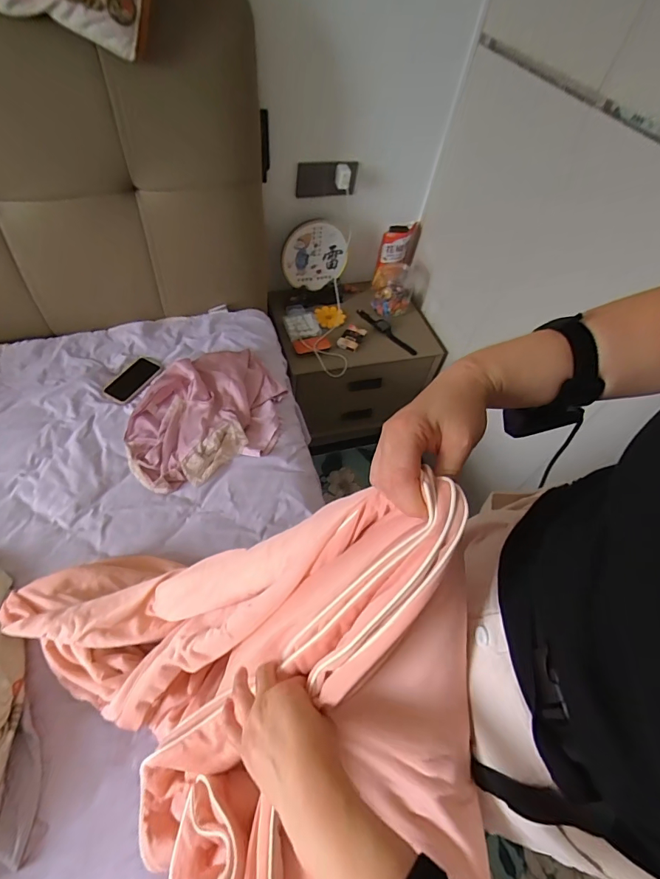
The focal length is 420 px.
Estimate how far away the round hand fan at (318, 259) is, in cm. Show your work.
Edges: (315, 219), (315, 291)
True size ~ 21.8 cm
Size in the image = 291 - 219 = 72 px
Depth = focal length * true size / size in the image = 420 * 21.8 / 72 = 127.2 cm
